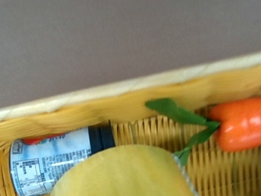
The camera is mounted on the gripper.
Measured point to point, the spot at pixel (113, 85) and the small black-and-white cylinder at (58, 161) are 69 mm apart.
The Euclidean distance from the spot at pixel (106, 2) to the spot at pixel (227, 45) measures 108 mm.
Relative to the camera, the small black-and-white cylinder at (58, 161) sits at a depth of 204 mm.
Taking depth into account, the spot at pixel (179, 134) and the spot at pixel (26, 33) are 154 mm apart.
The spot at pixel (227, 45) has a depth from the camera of 257 mm.
